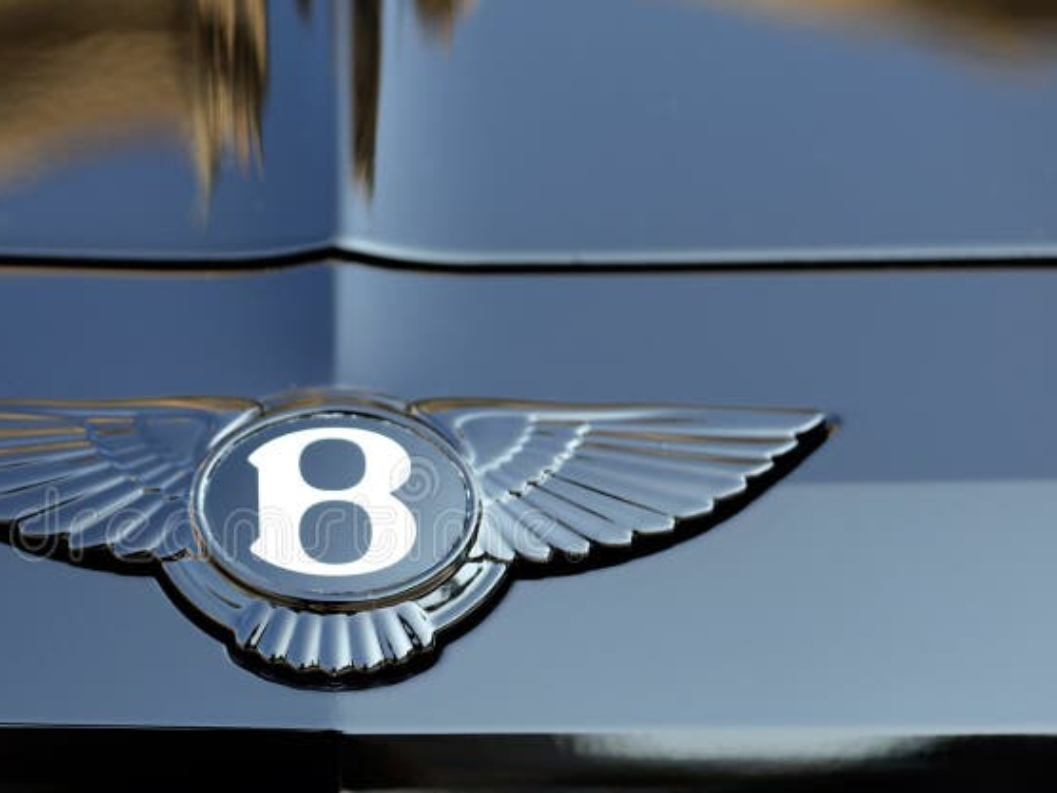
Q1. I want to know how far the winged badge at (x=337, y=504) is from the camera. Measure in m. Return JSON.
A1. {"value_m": 0.597}

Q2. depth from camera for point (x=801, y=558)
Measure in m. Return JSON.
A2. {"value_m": 0.595}

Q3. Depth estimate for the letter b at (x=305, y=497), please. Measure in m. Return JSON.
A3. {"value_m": 0.598}

